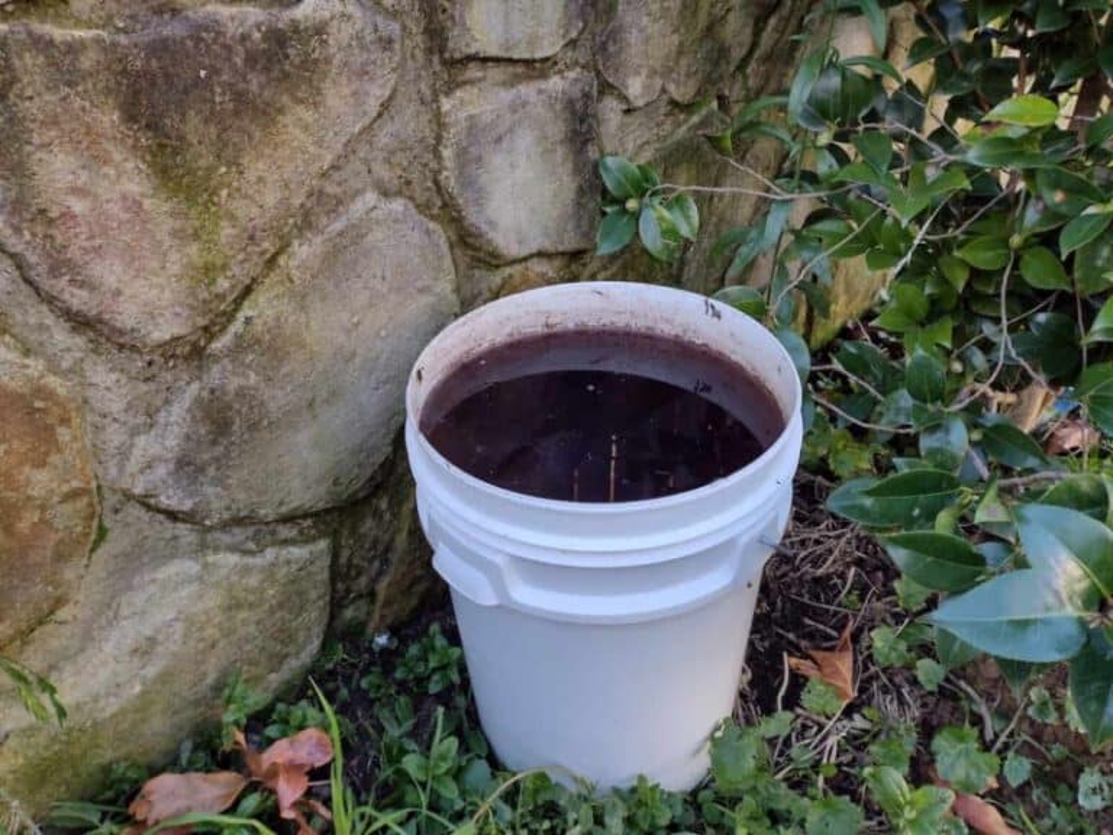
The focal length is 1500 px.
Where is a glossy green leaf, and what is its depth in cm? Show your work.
Location: (1015, 618)
Opposite edges: (936, 609), (1084, 626)
Apparent size = sqrt((1084 - 936)**2 + (626 - 609)**2) = 149 px
Real size ~ 9.5 cm
Depth = focal length * real size / apparent size = 1500 * 9.5 / 149 = 95.6 cm
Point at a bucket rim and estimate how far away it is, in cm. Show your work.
Location: (612, 505)
Opposite edges: (406, 424), (800, 403)
Apparent size = sqrt((800 - 406)**2 + (424 - 403)**2) = 395 px
Real size ~ 30.1 cm
Depth = focal length * real size / apparent size = 1500 * 30.1 / 395 = 114.3 cm
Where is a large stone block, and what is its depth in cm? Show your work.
Location: (305, 374)
Opposite edges: (186, 516), (432, 223)
Apparent size = sqrt((432 - 186)**2 + (516 - 223)**2) = 383 px
Real size ~ 33.1 cm
Depth = focal length * real size / apparent size = 1500 * 33.1 / 383 = 129.6 cm
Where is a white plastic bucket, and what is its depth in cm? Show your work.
Location: (606, 574)
Opposite edges: (602, 787), (610, 283)
Apparent size = sqrt((610 - 602)**2 + (787 - 283)**2) = 504 px
Real size ~ 41.7 cm
Depth = focal length * real size / apparent size = 1500 * 41.7 / 504 = 124.1 cm
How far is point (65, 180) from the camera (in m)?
1.10
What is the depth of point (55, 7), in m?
1.06
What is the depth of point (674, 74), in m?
1.44
